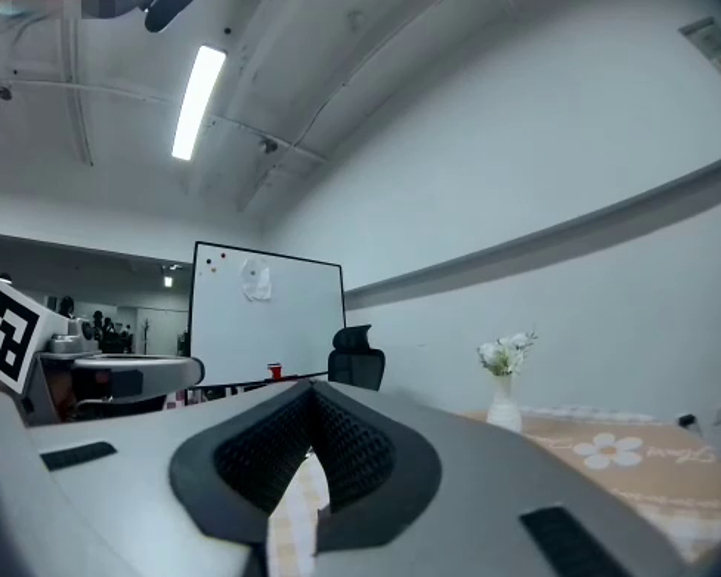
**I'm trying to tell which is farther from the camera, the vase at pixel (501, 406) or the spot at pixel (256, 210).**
the spot at pixel (256, 210)

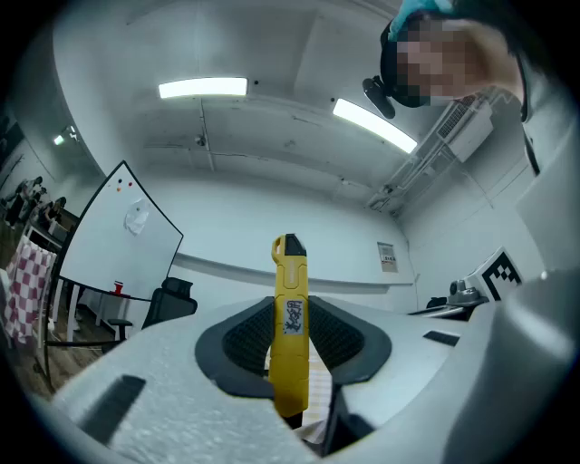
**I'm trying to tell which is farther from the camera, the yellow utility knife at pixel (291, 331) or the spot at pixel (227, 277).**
the spot at pixel (227, 277)

